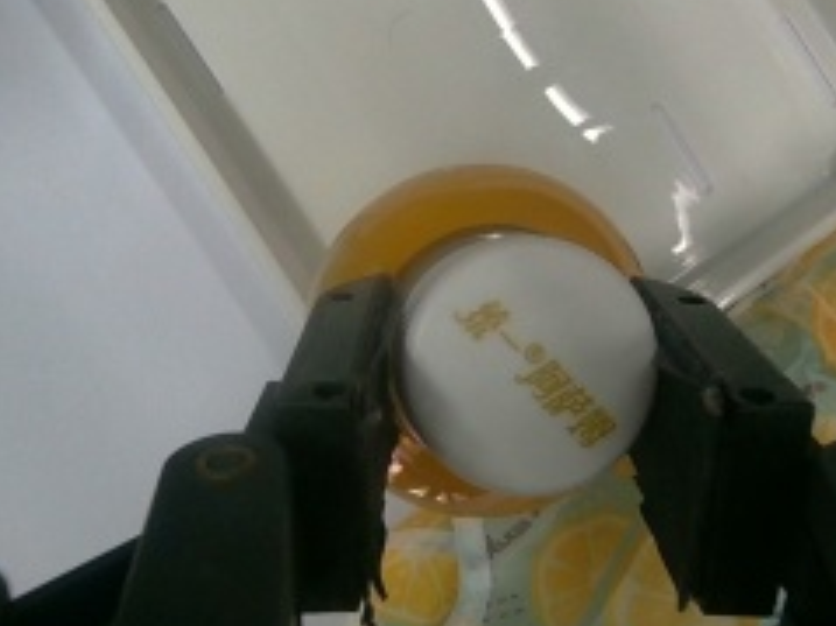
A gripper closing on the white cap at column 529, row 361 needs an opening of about 31 millimeters.
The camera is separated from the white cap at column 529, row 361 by 93 millimeters.
